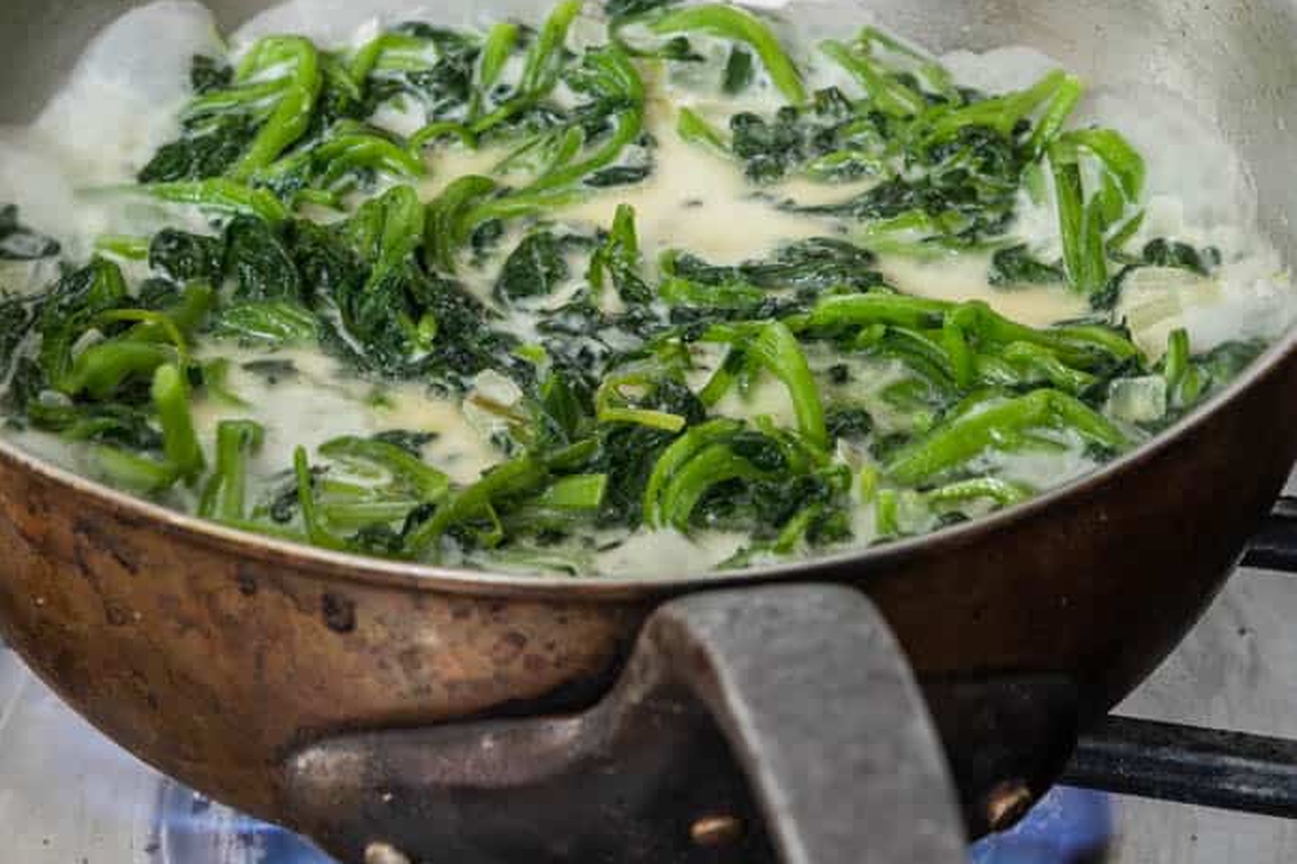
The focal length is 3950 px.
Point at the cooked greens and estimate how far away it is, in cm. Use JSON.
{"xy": [593, 291], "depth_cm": 68.5}
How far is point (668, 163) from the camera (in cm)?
73.1
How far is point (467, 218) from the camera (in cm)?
70.7
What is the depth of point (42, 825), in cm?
64.8
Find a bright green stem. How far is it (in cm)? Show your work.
Position in the image: (999, 433)
Endpoints: (885, 465), (1099, 413)
Span in pixels = √((1099 - 885)² + (465 - 413)²) = 220 px
Physical span ≈ 3.5 cm
Depth = focal length × physical span / span in pixels = 3950 × 3.5 / 220 = 62.8 cm
